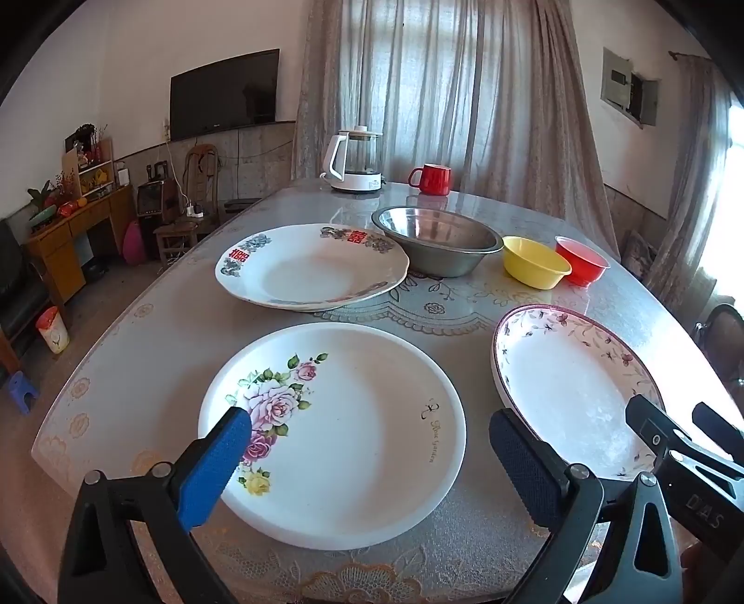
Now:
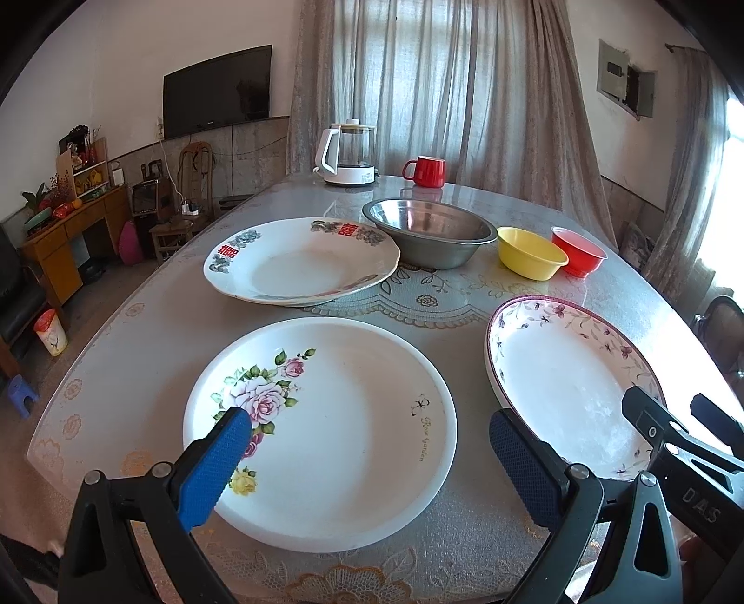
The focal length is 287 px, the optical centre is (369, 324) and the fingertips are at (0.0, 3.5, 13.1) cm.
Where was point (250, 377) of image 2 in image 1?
[263, 379]
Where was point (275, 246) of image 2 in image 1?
[285, 251]
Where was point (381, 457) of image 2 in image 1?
[393, 459]
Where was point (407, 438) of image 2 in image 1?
[417, 441]
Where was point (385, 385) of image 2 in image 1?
[396, 390]
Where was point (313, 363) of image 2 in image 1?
[325, 367]
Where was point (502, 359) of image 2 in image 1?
[507, 365]
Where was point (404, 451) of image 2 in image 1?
[414, 453]
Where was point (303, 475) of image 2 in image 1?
[316, 475]
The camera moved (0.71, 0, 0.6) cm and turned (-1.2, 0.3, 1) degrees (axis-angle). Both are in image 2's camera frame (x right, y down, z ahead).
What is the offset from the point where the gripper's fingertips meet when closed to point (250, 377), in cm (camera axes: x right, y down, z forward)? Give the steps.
In image 1: (263, 379)
Lens distortion: too large to triangulate
Depth ≈ 17.9 cm
Right of the camera ≈ -8.0 cm
Down from the camera ≈ 3.5 cm
Offset = (right, down, depth) − fingertips = (-8.0, 3.5, 17.9) − (0.0, 3.5, 13.1) = (-8.0, 0.0, 4.8) cm
Between the fingers? no
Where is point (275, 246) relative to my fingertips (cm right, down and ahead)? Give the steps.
In image 1: (285, 251)
Lens distortion: small
Without the rotation = (285, 251) rotated by (1.2, -0.3, -1) degrees = (282, 246)
Parallax in x = 282 − 275 = 7 px, too small to triangulate
Depth ≈ 32.3 cm
Right of the camera ≈ -11.3 cm
Down from the camera ≈ -9.4 cm
Offset = (right, down, depth) − fingertips = (-11.3, -9.4, 32.3) − (0.0, 3.5, 13.1) = (-11.3, -12.9, 19.2) cm
Between the fingers? no
